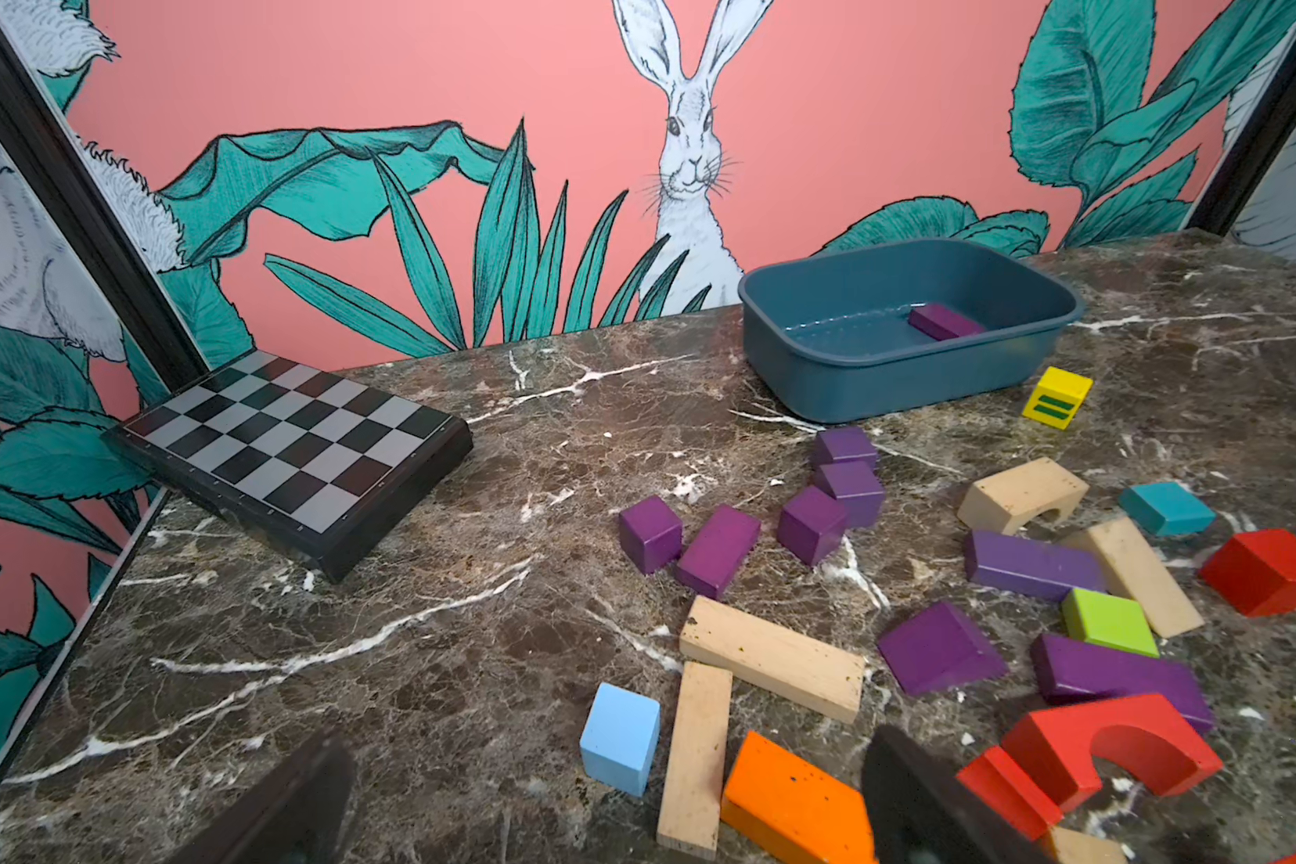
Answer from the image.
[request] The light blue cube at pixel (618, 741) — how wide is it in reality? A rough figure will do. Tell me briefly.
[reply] roughly 3 cm
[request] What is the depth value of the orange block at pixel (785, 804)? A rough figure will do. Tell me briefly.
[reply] Around 21 cm.
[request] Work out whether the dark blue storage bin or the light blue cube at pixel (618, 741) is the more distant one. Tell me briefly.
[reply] The dark blue storage bin.
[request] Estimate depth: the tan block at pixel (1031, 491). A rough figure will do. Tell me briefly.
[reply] Depth: 32 cm.
